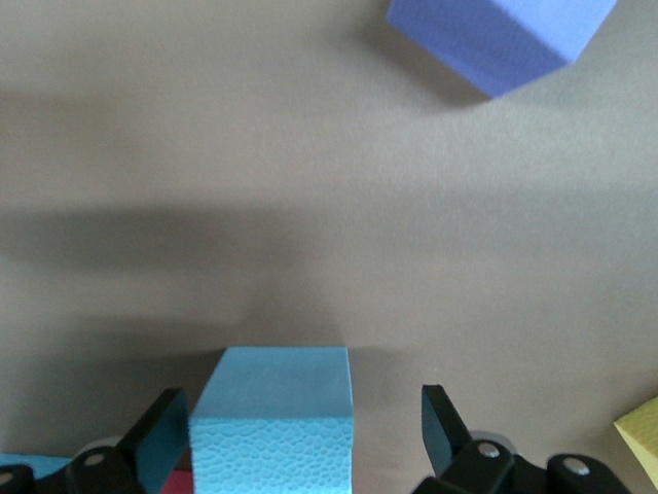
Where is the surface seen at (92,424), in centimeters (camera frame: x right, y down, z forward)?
(-12.3, 9.0, 20.2)

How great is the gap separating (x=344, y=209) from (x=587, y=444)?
178mm

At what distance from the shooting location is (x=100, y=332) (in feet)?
0.634

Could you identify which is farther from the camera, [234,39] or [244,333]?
[244,333]

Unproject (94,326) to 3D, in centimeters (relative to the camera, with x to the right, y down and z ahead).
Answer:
(-11.6, 3.8, 19.3)

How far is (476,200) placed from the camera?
185 millimetres

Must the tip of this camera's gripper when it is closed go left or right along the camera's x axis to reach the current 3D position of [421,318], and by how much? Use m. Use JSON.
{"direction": "right", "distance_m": 0.055}

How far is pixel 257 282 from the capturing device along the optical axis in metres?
0.190

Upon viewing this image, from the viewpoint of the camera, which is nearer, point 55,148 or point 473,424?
point 55,148

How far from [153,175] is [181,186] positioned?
0.044 ft

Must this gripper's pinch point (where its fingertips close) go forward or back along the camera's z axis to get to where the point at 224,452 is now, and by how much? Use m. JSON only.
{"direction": "back", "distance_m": 0.025}

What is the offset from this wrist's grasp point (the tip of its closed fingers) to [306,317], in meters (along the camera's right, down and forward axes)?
(-0.001, -0.026, 0.029)

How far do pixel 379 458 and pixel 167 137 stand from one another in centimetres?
19.1

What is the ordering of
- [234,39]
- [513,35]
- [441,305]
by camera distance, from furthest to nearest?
[441,305] > [234,39] > [513,35]

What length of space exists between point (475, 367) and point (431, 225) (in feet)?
0.250

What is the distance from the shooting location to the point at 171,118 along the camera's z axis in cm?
17.8

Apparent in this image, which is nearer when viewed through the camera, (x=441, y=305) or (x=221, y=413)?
(x=221, y=413)

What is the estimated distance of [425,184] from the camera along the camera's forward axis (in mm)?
184

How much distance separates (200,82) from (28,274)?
0.123m

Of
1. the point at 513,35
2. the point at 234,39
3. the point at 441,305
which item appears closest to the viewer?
the point at 513,35

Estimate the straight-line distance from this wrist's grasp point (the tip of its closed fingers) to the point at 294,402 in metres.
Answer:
0.017

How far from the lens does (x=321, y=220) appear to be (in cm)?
18.5

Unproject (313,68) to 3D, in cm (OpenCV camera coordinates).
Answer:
(-0.8, -7.9, 17.5)

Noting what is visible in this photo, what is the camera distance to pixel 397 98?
0.581 ft

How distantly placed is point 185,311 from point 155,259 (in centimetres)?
2.8

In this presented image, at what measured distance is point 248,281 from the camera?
0.190 m

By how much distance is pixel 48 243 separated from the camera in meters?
0.186
